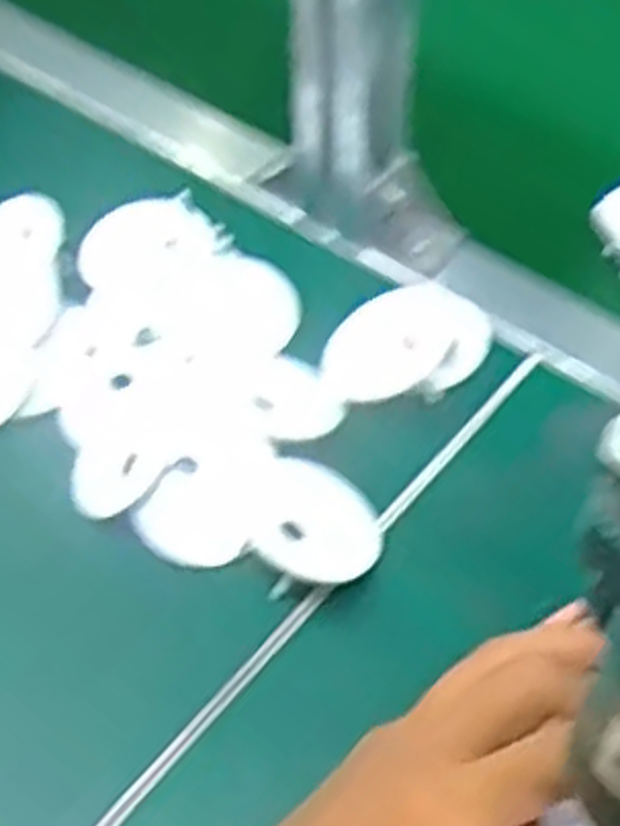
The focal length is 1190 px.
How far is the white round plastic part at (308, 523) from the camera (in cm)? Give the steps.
Edges: (250, 536), (383, 536)
Physical span: about 5.6 cm
Apparent span = 383 - 250 = 133 px
Distance from the camera = focal length * physical span / apparent span = 1190 * 5.6 / 133 = 50.1 cm
